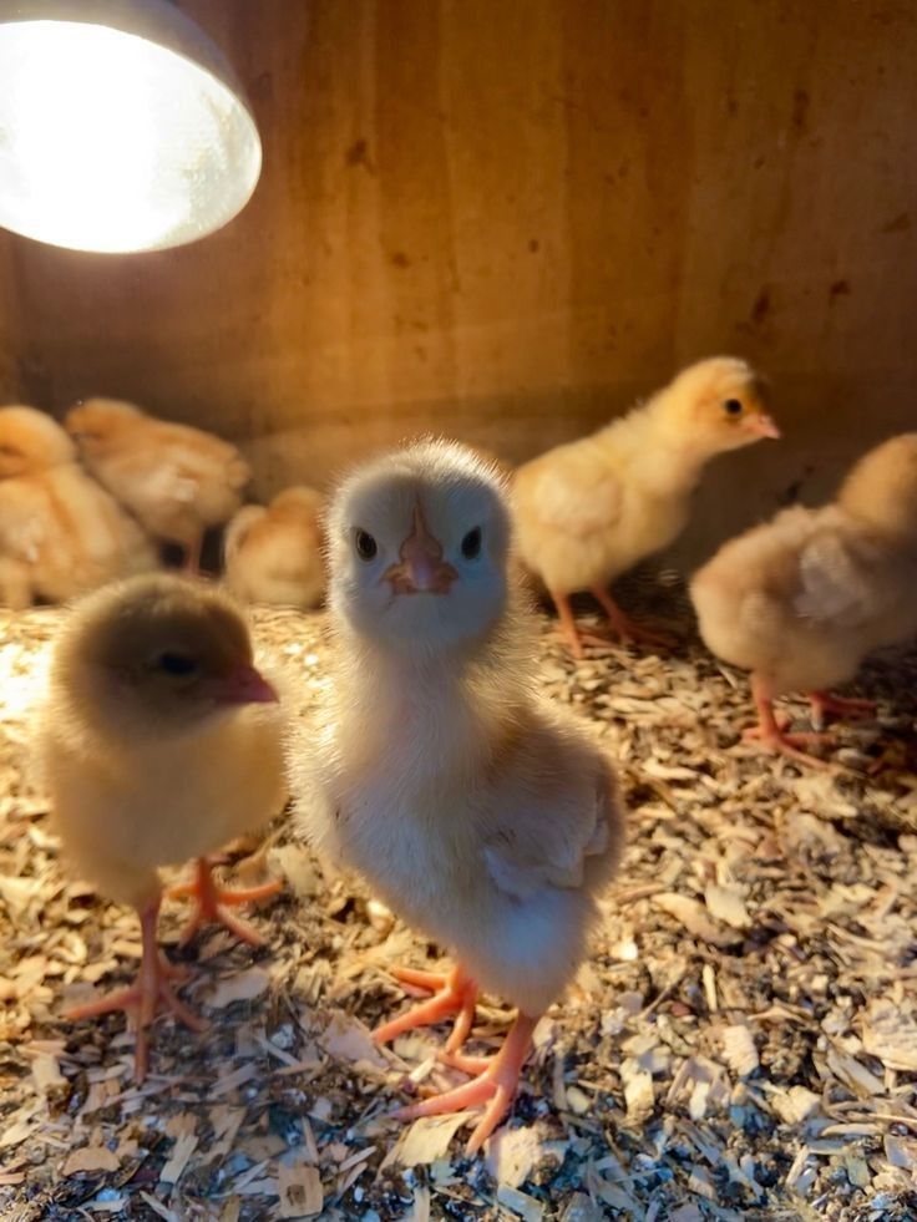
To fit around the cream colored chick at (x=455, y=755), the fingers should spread 0.044 m.
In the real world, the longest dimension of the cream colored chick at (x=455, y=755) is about 0.105 m.
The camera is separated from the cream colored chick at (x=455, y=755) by 0.183 m.
